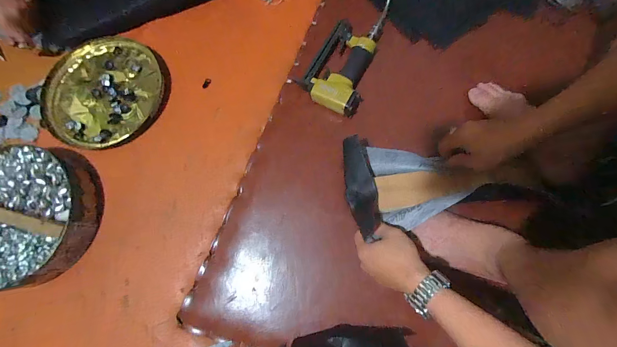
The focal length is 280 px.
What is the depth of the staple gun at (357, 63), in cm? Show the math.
Edge pixels: (367, 36), (320, 105)
Actual span ≈ 17.8 cm
Span in the image = √((367 - 320)² + (105 - 36)²) = 83 px
Distance from the camera = focal length · actual span / span in the image = 280 · 17.8 / 83 = 60.0 cm
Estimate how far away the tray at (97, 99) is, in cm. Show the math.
Edge pixels: (40, 94), (170, 94)
Actual span ≈ 28.6 cm
Span in the image = 170 - 40 = 130 px
Distance from the camera = focal length · actual span / span in the image = 280 · 28.6 / 130 = 61.6 cm
